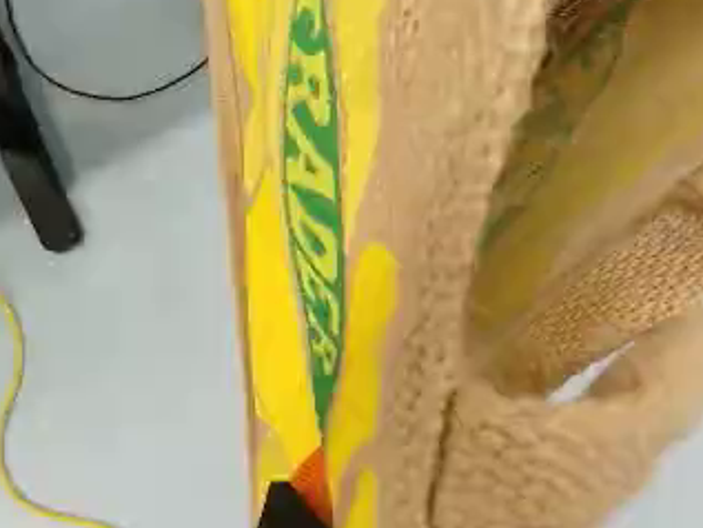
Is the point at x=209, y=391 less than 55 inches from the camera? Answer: yes
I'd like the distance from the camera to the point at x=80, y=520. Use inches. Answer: The point at x=80, y=520 sits about 35.1 inches away.
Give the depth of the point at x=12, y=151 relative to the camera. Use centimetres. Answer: I'd say 96.5 centimetres.
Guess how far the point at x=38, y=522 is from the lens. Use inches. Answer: 35.5 inches or so.
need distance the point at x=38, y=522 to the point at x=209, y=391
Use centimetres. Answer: Around 41.4 centimetres.
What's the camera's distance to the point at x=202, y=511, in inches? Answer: The point at x=202, y=511 sits about 34.0 inches away.
